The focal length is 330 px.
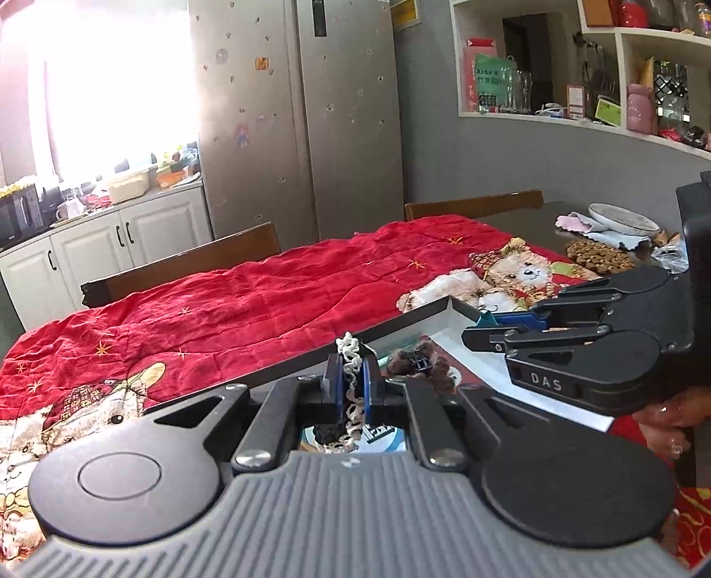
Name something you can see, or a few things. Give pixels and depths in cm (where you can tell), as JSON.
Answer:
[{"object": "beaded mat", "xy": [597, 255], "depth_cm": 50.7}, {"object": "brown fuzzy hair clip", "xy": [420, 363], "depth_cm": 26.1}, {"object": "fridge", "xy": [302, 111], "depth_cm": 124.0}, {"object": "plate", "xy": [622, 218]}]

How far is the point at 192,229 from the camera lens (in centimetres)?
154.6

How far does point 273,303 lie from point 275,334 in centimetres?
6.7

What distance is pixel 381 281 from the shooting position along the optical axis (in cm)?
47.3

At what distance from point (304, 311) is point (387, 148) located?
1.282m

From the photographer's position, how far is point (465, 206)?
0.868 metres

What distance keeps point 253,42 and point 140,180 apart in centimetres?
95.3

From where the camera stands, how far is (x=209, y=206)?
1.229 meters

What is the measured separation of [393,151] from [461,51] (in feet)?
1.953

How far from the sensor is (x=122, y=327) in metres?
0.382

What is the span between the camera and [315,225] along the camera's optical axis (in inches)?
57.68

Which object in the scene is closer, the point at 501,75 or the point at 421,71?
the point at 501,75

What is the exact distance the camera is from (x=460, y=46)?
1056 mm

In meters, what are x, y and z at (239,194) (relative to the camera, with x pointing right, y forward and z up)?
(-0.459, 1.265, 0.358)

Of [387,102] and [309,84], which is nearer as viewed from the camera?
[309,84]

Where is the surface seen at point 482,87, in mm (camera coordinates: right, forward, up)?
(503, 1046, 753)

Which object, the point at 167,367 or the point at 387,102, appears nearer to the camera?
the point at 167,367

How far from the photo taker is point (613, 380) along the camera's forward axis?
100mm
